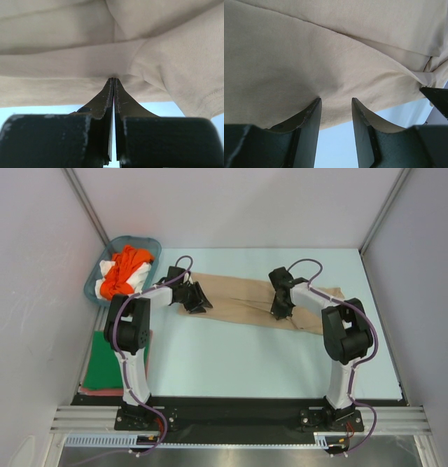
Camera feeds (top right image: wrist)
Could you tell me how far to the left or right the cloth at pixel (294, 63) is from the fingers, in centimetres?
3.4 to the left
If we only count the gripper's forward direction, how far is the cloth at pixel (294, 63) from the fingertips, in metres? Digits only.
0.005
